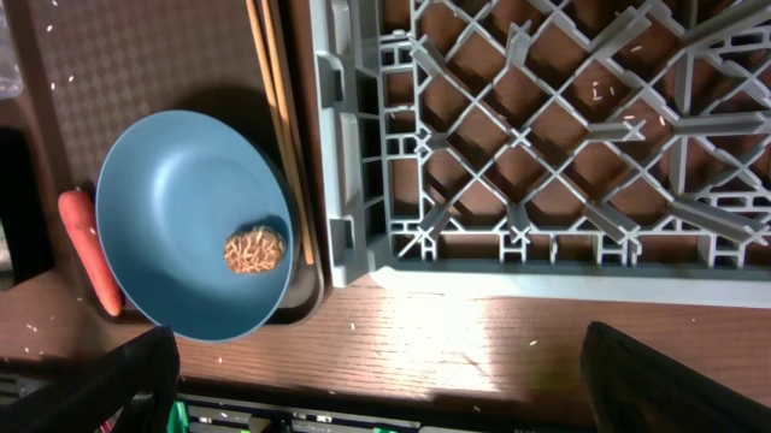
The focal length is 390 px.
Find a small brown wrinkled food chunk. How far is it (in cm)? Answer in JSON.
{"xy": [255, 248], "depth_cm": 34.1}
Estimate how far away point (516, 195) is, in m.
0.30
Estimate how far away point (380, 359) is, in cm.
36.2
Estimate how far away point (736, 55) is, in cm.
23.7
